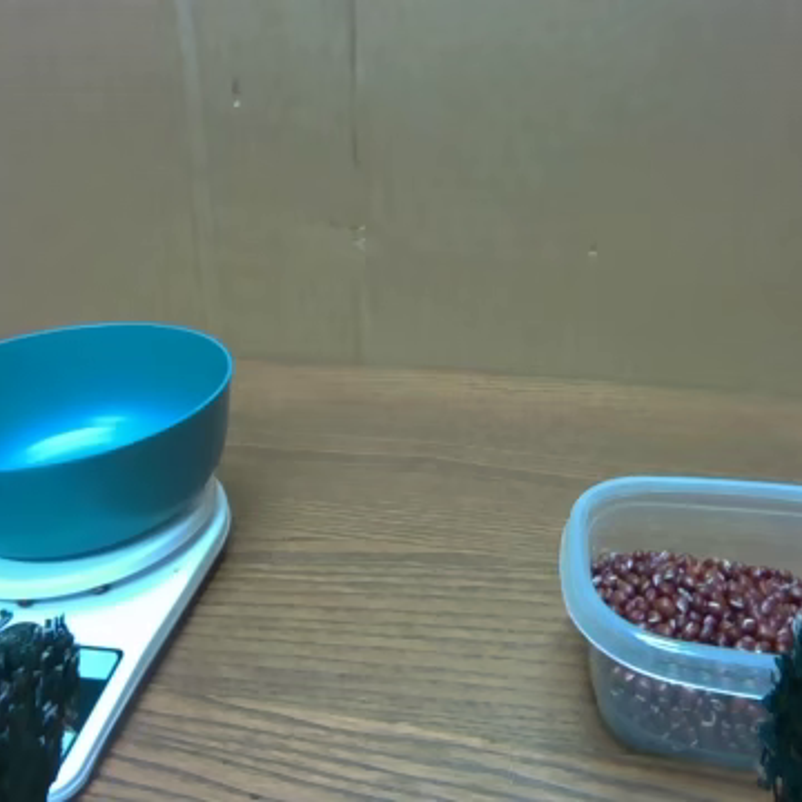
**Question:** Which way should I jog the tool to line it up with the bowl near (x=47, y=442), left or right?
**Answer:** left

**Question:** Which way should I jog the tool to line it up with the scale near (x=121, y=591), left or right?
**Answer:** left

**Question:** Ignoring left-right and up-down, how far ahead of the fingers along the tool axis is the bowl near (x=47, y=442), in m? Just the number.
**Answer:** 0.300

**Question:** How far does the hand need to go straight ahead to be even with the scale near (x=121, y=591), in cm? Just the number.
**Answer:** 19.8

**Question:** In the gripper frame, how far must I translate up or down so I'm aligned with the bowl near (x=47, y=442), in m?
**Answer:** down 0.128

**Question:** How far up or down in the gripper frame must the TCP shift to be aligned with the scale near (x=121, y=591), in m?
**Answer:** down 0.153

